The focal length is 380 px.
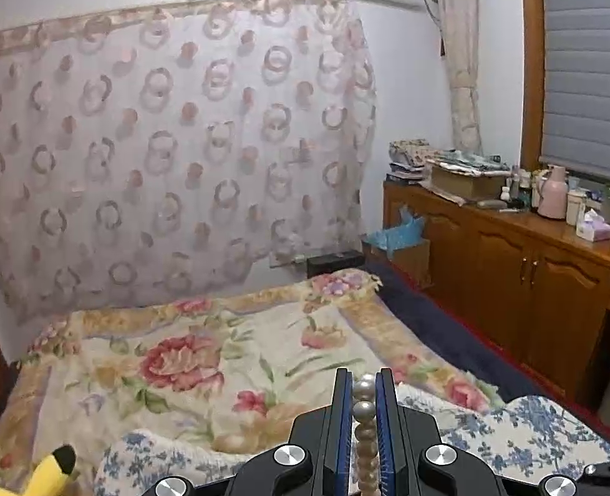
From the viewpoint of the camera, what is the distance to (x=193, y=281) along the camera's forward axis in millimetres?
2109

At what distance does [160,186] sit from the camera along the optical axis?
74.90 inches

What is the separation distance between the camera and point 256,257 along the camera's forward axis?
2205mm

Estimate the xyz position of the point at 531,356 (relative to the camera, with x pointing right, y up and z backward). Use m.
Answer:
(0.988, -0.468, -1.423)

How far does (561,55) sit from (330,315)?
174.0 centimetres

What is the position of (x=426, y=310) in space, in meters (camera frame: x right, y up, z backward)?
(0.415, -0.213, -1.260)

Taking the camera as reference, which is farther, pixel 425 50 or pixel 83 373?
pixel 425 50

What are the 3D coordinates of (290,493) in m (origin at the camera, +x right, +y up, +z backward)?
(-0.005, -0.050, -0.067)

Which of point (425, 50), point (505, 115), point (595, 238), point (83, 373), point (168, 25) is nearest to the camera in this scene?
point (83, 373)

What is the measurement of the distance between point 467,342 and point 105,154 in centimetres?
184.1

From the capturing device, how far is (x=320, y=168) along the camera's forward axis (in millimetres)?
2167

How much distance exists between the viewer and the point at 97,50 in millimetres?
1568

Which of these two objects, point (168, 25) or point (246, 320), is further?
point (168, 25)

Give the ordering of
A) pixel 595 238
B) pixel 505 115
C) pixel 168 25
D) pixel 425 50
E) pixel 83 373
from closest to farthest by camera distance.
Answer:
1. pixel 83 373
2. pixel 595 238
3. pixel 168 25
4. pixel 505 115
5. pixel 425 50

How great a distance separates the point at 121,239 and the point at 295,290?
1065mm

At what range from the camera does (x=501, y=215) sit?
61.63 inches

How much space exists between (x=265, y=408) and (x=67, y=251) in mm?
1552

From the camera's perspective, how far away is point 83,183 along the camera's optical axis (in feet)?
5.70

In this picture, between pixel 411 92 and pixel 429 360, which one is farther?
pixel 411 92

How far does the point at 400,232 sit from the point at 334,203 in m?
0.47

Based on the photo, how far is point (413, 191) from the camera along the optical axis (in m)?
2.10

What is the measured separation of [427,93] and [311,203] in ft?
3.43

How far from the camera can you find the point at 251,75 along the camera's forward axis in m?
1.89
